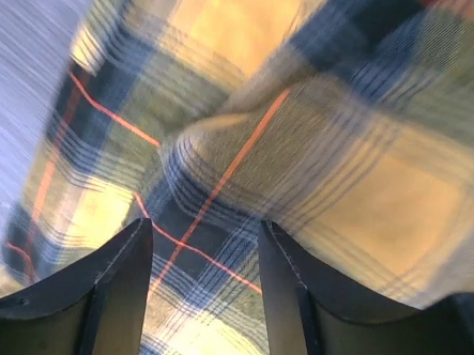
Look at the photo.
Quick one: lateral offset from the jaws to the plaid cloth seen at (338,168)? Give it in centimetres. Count right as positive.
4
